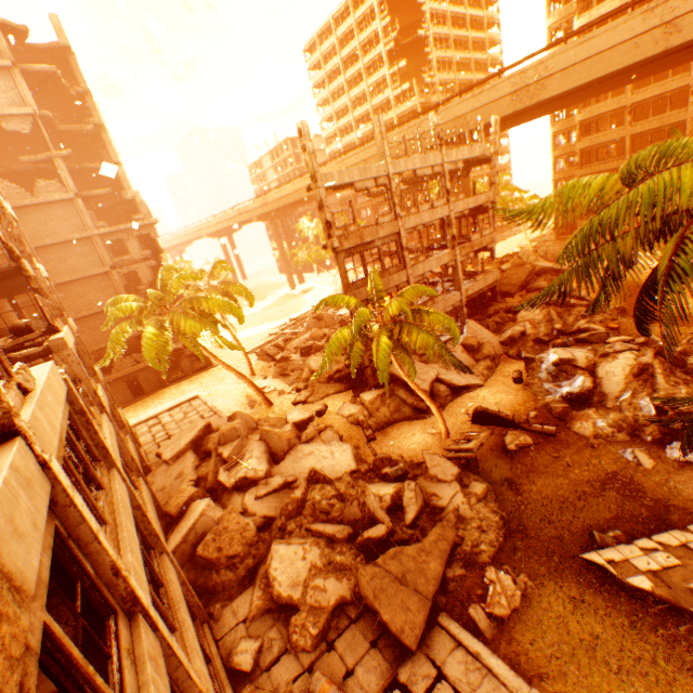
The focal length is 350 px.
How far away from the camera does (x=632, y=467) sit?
13211 mm

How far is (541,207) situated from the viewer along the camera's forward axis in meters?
8.34

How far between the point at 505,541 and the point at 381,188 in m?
33.2

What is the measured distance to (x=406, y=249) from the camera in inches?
845

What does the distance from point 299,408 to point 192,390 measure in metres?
16.3

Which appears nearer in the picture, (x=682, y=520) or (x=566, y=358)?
(x=682, y=520)

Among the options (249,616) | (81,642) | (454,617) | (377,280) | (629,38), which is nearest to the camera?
(81,642)

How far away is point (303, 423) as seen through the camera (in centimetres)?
2053

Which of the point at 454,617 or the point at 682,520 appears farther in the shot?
the point at 682,520

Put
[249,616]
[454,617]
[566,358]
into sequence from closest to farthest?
[454,617]
[249,616]
[566,358]

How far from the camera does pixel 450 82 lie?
56.2 m

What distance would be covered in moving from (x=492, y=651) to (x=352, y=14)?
249 feet

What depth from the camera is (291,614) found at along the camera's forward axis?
10602mm

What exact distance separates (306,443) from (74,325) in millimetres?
13979

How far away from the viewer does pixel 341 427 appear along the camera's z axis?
20.2 m

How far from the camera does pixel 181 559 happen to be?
12.1 meters

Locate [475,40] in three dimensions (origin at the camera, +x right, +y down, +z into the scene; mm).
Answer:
(21788, -51507, 58344)

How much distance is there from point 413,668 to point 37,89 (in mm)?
45540

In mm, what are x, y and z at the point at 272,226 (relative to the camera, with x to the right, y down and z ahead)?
(-16483, -26589, 77000)

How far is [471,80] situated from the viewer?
59031 mm

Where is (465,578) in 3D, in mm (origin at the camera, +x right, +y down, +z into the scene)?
(3668, 7185, 10719)

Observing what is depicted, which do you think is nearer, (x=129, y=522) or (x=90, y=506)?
(x=90, y=506)

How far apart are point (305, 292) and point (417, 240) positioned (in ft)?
92.7
